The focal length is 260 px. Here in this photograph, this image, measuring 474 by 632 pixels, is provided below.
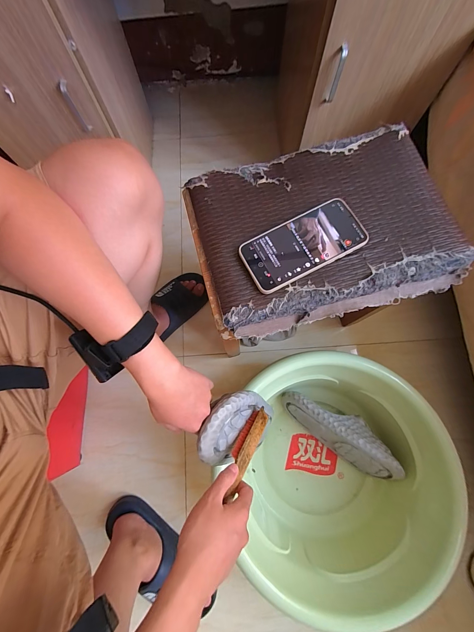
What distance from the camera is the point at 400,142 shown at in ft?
1.355

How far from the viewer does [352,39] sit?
510 mm

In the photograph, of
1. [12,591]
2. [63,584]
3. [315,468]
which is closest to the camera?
[12,591]

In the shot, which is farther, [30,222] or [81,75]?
[81,75]

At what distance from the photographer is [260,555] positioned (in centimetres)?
50.6

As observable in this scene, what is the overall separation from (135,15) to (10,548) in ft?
4.672

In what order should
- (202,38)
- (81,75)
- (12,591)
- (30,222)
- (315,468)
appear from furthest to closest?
(202,38), (315,468), (81,75), (12,591), (30,222)

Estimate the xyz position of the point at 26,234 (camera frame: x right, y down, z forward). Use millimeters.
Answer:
(-187, -72, 223)

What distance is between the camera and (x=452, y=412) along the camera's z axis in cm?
71.7

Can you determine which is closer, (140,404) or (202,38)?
(140,404)

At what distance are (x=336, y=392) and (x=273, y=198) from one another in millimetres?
509

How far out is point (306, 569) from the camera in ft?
1.738

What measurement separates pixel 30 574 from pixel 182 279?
641 millimetres

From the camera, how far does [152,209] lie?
1.098 feet

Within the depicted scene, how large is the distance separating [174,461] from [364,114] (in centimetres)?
101.5

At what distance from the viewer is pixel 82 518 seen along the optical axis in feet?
2.081

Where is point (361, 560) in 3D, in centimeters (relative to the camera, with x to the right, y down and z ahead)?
(27.6, 54.6, 58.7)

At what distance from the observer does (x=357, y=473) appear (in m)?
0.657

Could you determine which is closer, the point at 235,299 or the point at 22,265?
the point at 22,265

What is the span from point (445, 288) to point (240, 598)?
0.800 m

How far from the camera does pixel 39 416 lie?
0.390 m

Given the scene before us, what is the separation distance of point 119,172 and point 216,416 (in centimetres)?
33.6

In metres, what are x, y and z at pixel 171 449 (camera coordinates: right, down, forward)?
(-0.177, 0.357, 0.686)
